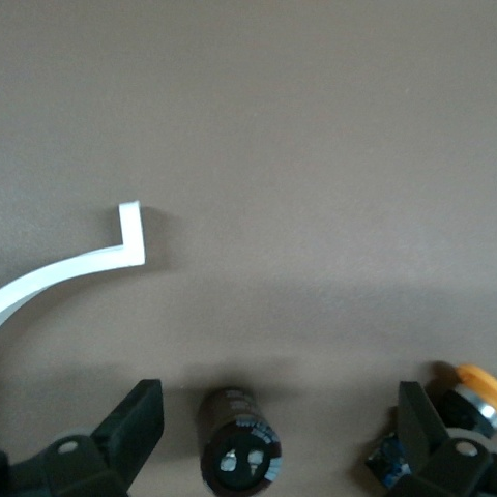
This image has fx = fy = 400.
Which gripper-frame move puts the fingers right at the capacitor located at <241, 454> (centimeters)?
1.2 to the left, 0.7 down, 2.3 back
